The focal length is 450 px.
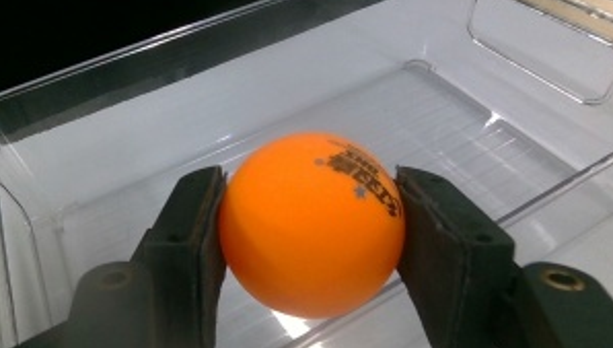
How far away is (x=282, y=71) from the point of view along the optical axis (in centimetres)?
25.6

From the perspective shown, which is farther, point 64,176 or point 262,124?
point 262,124

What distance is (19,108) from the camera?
0.592 feet

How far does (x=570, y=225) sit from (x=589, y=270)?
0.030 metres

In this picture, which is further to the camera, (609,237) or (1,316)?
(609,237)

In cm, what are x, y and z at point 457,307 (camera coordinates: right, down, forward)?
(2.4, 2.1, 7.3)

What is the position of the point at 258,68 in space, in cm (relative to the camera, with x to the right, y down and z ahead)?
(-2.7, -5.7, 24.4)

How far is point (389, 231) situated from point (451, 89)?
0.754 feet

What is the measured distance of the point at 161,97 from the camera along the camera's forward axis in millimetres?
220

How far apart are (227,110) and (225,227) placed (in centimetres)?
17.7

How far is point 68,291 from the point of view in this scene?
0.651 ft

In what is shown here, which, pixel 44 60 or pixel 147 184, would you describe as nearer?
pixel 147 184

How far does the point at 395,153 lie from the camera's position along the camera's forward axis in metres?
0.255

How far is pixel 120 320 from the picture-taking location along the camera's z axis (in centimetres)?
5.7

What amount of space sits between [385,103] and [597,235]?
0.425 ft

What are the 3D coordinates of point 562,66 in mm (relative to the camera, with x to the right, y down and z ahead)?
(124, -52, 228)

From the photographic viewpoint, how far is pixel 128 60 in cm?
19.6

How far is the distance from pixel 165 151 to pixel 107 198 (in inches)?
1.60

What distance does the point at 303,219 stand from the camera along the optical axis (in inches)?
2.78

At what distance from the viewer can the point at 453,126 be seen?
267 mm

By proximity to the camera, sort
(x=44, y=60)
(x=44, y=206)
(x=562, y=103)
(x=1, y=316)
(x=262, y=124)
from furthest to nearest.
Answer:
1. (x=44, y=60)
2. (x=262, y=124)
3. (x=562, y=103)
4. (x=44, y=206)
5. (x=1, y=316)

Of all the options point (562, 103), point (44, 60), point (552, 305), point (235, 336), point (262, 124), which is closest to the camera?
point (552, 305)

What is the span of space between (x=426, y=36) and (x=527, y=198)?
123 millimetres
